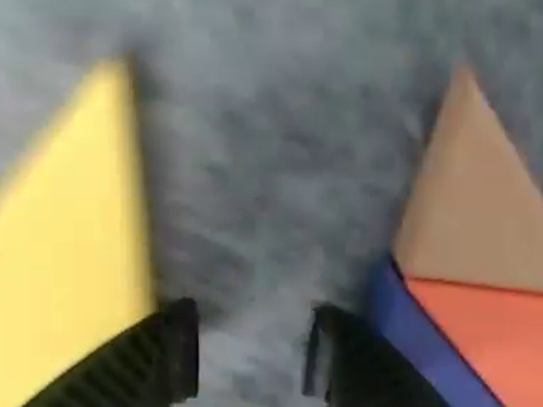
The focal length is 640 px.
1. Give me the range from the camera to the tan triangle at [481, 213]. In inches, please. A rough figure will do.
4
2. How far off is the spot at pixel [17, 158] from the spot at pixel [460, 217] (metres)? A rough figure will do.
0.07
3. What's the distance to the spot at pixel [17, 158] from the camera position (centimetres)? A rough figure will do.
11
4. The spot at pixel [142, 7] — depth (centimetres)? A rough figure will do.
10
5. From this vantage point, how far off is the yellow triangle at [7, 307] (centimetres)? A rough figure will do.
12
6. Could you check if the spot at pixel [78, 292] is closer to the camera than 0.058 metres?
No
